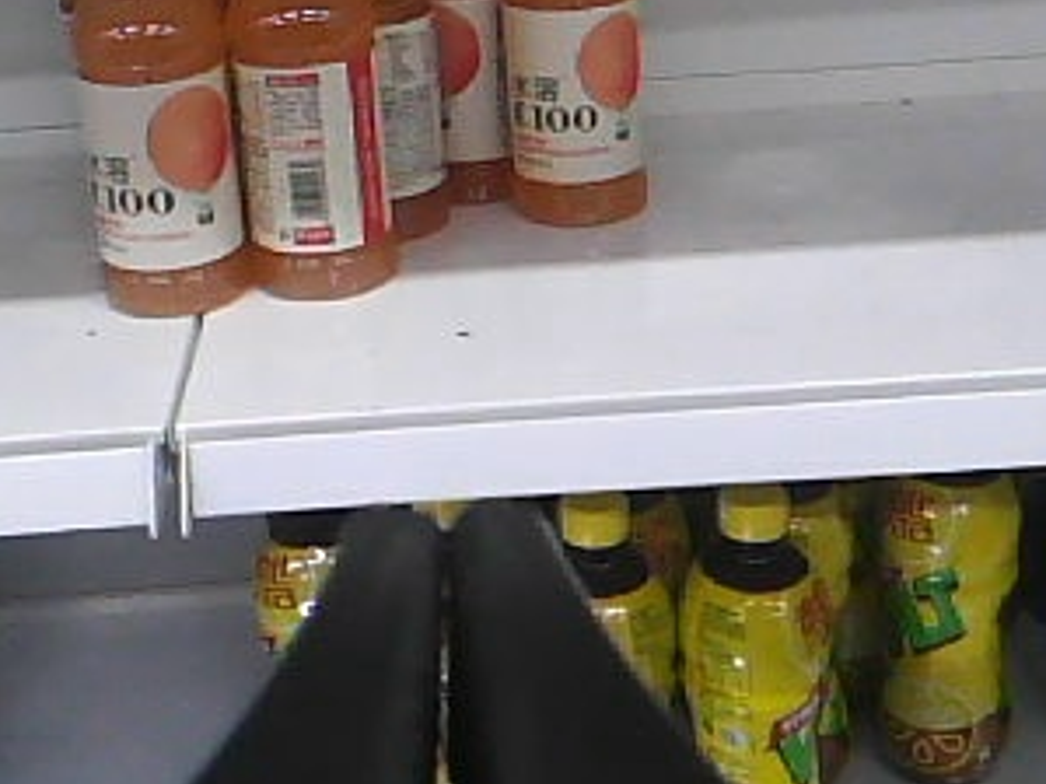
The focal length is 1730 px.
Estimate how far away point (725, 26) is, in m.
0.941
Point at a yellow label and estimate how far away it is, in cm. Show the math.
Location: (949, 537)
Edge pixels: (889, 624), (1001, 632)
Span in the image = sqrt((1001 - 889)^2 + (632 - 624)^2) = 112 px
True span: about 5.3 cm
Depth = focal length * true span / span in the image = 1730 * 5.3 / 112 = 81.9 cm
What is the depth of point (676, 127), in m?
0.927
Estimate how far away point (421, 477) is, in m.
0.644
